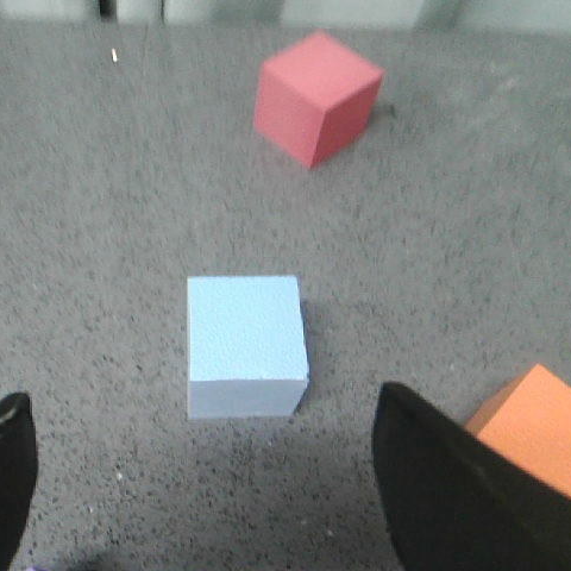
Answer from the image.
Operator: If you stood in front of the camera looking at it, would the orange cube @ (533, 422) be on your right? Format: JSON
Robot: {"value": "no"}
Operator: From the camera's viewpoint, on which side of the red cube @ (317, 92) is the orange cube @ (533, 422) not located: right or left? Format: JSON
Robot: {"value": "left"}
